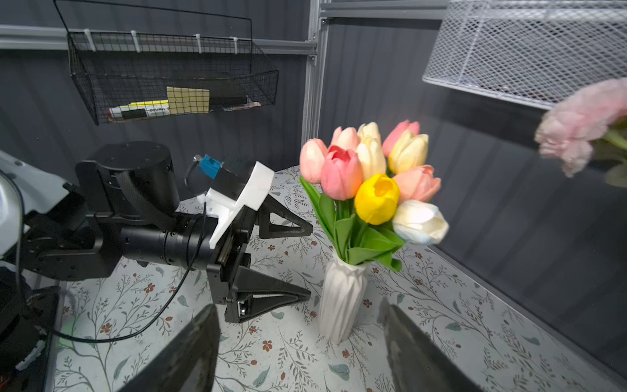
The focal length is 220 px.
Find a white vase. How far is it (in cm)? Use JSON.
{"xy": [345, 279], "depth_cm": 29.1}
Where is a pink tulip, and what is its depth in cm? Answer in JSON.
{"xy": [343, 174], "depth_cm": 17.8}
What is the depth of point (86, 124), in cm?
47.8
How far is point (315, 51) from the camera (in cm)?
69.6
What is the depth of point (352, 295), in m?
0.30
